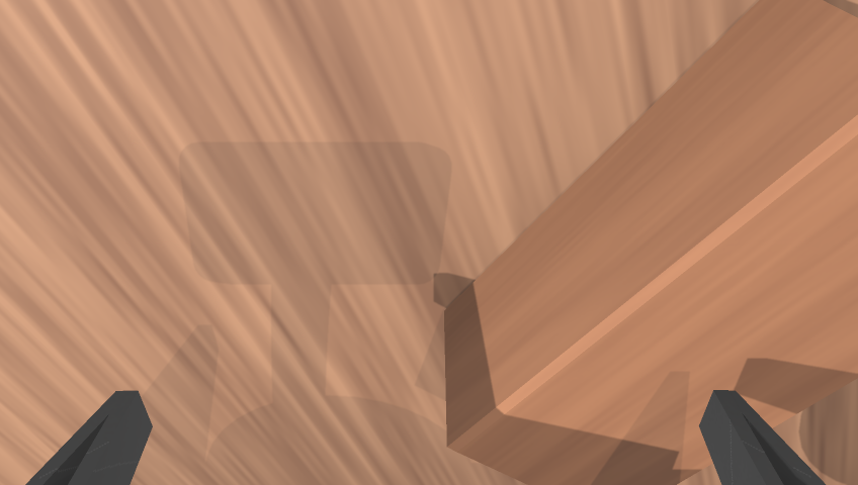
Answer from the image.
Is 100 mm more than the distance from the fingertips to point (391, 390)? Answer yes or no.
Yes.
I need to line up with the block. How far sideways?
That's 42 mm to the right.
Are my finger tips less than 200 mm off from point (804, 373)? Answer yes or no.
Yes.
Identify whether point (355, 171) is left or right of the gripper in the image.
Left.
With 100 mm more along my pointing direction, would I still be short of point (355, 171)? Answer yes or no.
No.
